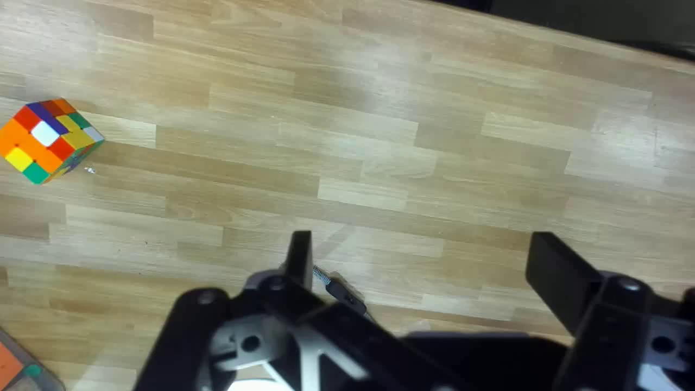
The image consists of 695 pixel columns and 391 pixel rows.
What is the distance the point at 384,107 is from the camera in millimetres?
437

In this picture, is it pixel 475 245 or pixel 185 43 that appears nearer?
pixel 185 43

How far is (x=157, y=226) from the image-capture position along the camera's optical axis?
46.3 cm

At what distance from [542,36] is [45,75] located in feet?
1.68

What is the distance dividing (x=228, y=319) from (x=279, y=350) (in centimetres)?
2.0

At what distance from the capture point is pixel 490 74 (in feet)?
1.42

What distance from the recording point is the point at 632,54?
436 millimetres

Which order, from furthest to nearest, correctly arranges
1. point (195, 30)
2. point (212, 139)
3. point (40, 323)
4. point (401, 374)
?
point (40, 323) > point (212, 139) > point (195, 30) > point (401, 374)

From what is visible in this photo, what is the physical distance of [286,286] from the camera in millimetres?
113

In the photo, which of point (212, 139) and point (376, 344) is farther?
point (212, 139)

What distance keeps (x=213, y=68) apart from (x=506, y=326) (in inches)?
19.54

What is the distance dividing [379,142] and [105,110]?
0.29 metres

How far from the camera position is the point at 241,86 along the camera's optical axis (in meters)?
0.42

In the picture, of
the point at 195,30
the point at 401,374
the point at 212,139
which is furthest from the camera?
the point at 212,139

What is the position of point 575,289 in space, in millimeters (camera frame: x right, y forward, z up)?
(73, 128, -30)

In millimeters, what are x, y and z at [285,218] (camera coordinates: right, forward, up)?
(-74, 473, -24)

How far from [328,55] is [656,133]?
0.39 meters

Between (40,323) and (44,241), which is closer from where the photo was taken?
(44,241)

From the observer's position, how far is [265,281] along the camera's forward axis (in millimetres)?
115

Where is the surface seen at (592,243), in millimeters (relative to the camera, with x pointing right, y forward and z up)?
(316, 515, -59)

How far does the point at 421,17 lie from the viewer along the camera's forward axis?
16.08 inches

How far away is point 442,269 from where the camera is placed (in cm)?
51.3

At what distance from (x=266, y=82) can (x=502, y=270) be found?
37.4cm
